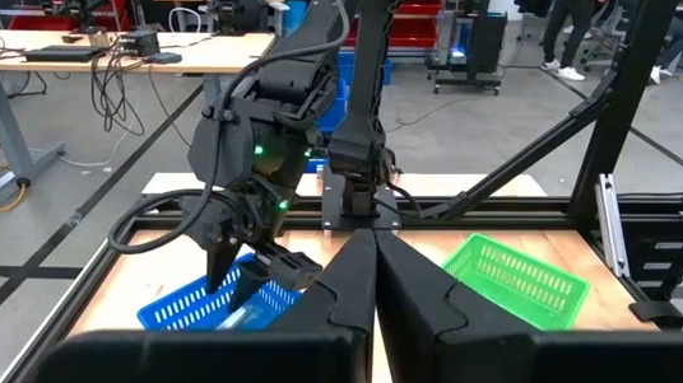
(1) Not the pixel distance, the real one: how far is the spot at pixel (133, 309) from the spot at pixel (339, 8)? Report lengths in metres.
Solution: around 0.44 metres
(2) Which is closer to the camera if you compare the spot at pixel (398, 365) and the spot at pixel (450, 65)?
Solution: the spot at pixel (398, 365)
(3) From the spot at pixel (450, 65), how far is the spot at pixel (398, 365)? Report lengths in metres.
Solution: around 4.21 metres
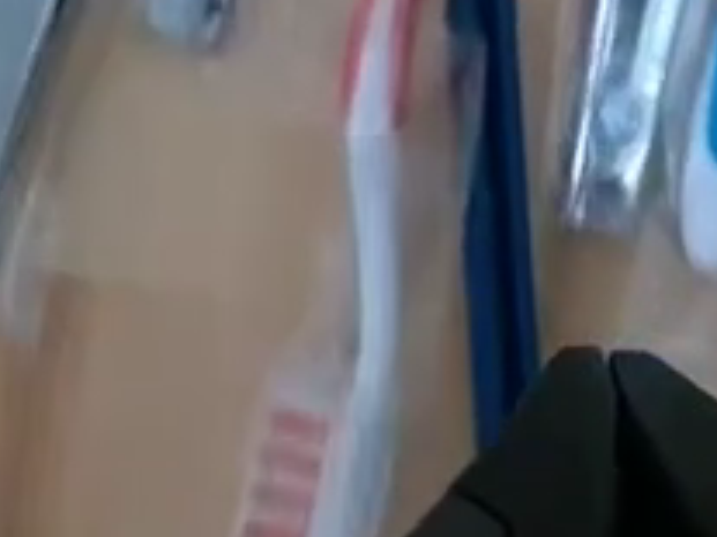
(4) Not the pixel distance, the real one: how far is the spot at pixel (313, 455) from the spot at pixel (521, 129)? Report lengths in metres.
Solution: around 0.06 metres
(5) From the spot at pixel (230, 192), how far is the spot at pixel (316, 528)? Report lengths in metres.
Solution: around 0.05 metres
